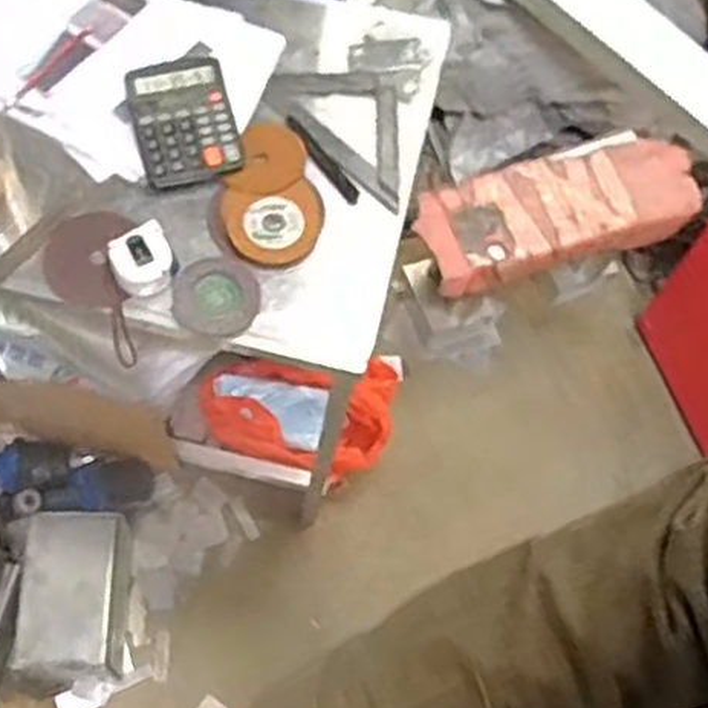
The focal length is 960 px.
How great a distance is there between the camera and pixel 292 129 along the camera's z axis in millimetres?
1153

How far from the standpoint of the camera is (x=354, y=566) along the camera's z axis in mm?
1552

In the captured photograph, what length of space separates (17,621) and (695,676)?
1.195m

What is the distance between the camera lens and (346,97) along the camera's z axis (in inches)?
46.51

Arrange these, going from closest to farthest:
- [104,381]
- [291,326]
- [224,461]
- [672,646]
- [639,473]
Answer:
1. [672,646]
2. [291,326]
3. [104,381]
4. [224,461]
5. [639,473]

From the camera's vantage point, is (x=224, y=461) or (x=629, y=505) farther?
(x=224, y=461)

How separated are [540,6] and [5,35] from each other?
897 millimetres

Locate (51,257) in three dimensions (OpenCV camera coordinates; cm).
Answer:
(-33.5, -10.3, 104.5)

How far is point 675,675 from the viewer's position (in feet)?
1.237

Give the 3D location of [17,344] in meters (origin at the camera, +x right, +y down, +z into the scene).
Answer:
(-0.500, -0.011, 1.384)

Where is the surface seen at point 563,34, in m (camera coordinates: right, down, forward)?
(0.333, -0.511, 1.706)

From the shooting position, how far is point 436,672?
0.415 m

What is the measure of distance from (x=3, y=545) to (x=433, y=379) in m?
0.772

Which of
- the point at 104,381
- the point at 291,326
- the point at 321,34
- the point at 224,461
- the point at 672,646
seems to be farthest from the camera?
the point at 224,461

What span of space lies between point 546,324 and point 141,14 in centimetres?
88.4

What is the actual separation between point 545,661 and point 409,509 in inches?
48.51

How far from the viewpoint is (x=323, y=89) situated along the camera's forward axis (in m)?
1.186

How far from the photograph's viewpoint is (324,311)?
3.473ft

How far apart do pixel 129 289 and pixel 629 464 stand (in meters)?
1.004

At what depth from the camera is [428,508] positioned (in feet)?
5.347

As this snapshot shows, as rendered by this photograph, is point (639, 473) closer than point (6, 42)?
No

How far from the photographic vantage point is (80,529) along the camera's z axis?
1368 millimetres
